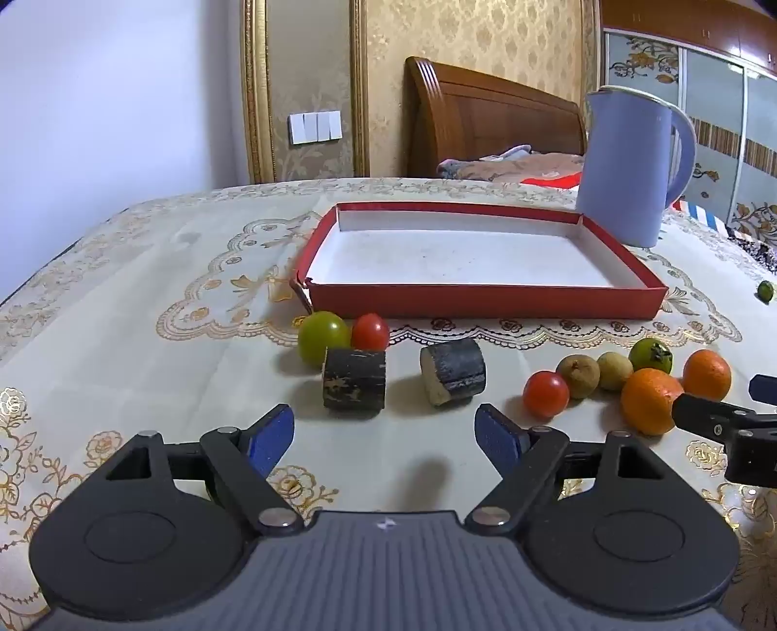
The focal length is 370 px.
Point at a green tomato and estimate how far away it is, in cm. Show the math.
Location: (322, 331)
Endpoints: (299, 353), (342, 320)
Size in the image = sqrt((342 - 299)^2 + (353 - 320)^2) = 54 px
Actual size: about 3.5 cm
Distance = focal length * actual size / size in the image = 370 * 3.5 / 54 = 24.0 cm
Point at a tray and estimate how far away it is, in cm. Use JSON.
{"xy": [392, 259], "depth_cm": 36.4}
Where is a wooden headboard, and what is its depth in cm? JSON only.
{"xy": [470, 114], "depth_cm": 129.6}
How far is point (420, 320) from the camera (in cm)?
27.8
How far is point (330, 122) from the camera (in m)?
0.97
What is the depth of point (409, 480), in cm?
16.4
